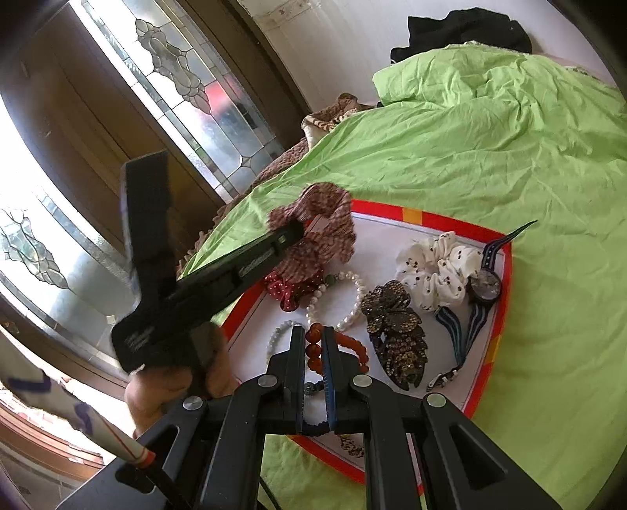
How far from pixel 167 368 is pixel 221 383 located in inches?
1.60

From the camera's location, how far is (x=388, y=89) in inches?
17.70

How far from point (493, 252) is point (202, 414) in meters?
0.27

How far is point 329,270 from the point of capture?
0.28 metres

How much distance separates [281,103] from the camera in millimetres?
868

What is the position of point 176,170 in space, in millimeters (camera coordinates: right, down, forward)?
(-475, -360, 716)

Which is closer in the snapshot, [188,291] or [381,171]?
[188,291]

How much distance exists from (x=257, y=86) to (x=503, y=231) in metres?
1.01

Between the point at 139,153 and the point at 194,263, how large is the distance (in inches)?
20.83

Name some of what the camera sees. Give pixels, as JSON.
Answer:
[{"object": "amber bead bracelet", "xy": [314, 349]}]

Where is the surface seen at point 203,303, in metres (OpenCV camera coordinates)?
(-0.051, 0.016, 0.108)

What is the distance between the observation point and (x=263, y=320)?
280 mm

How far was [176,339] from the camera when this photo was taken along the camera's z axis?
0.352ft

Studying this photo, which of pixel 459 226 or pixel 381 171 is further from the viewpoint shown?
pixel 381 171

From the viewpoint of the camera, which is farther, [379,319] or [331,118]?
[331,118]

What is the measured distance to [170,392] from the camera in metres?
0.11

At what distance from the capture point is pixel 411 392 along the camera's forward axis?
0.567 feet

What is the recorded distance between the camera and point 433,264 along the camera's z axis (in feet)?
0.67
